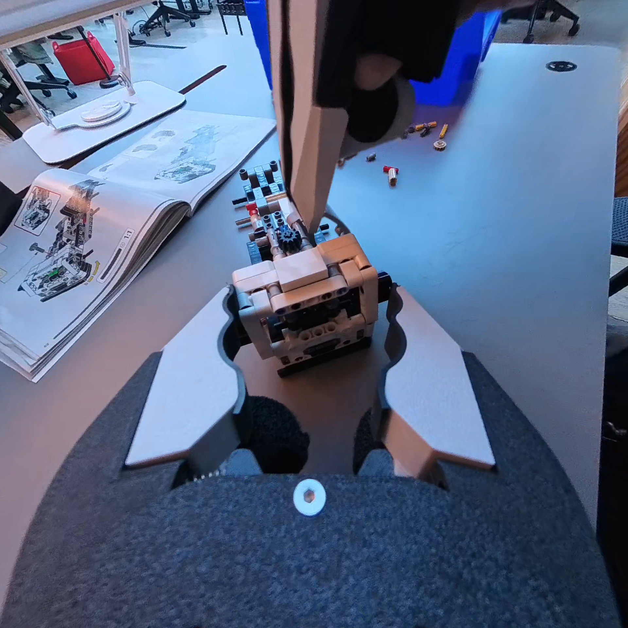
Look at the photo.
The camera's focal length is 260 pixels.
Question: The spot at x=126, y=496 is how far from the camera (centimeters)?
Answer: 5.3

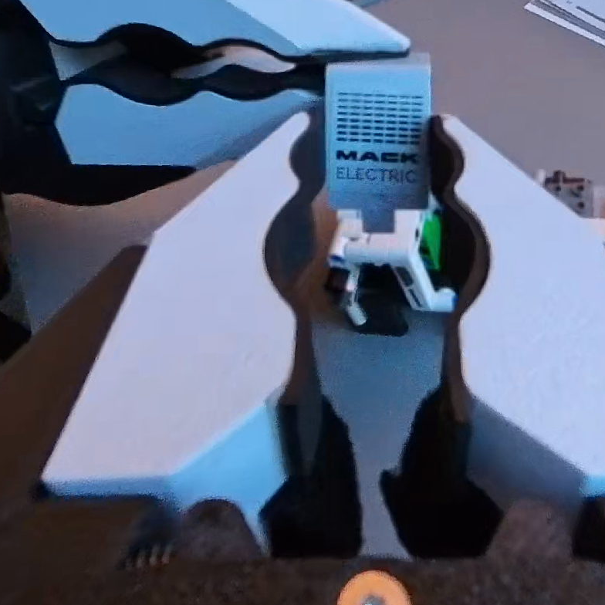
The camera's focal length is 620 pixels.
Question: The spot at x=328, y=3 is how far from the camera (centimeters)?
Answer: 13.5

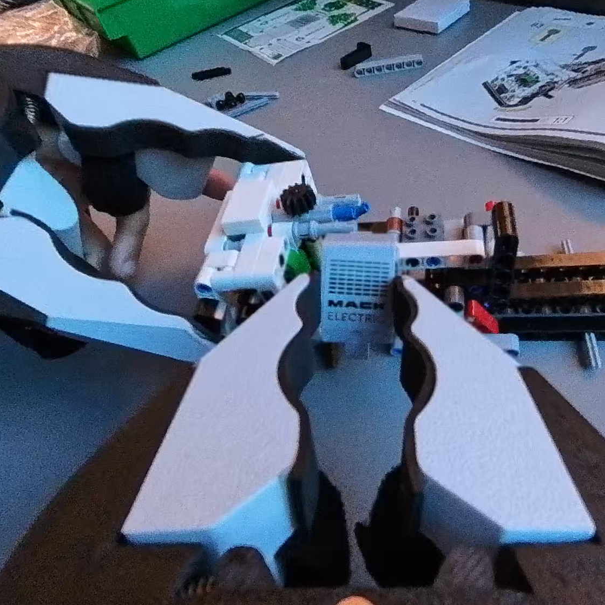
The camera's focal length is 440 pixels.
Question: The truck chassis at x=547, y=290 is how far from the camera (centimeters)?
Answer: 16.8

